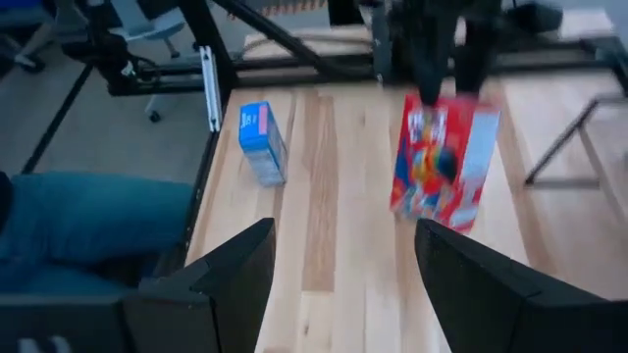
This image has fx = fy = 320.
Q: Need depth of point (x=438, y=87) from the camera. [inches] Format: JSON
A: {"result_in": 10.6}
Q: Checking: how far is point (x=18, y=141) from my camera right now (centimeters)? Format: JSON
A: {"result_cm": 192.6}
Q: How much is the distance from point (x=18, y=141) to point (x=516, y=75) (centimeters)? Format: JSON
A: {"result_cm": 259.3}
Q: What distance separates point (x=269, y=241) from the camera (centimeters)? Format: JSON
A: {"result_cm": 9.2}
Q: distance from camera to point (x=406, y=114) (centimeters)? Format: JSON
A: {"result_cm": 29.9}
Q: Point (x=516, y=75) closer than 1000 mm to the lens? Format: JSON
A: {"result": true}
